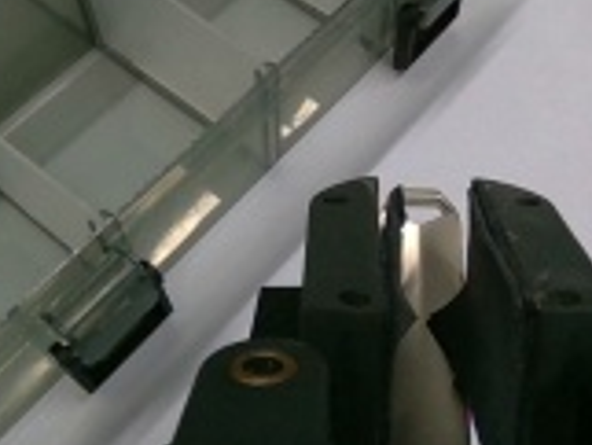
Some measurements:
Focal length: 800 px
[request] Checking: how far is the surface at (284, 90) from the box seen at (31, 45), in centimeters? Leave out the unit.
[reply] 6.9
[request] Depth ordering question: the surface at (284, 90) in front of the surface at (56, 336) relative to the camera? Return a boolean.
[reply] False
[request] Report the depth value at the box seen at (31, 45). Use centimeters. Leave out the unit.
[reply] 20.8
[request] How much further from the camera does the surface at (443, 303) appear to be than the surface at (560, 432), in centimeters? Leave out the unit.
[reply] 2.2
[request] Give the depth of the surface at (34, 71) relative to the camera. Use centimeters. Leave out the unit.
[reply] 21.6
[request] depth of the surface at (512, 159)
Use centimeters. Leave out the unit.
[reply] 21.3
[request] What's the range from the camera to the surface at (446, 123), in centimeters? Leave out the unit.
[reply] 21.9
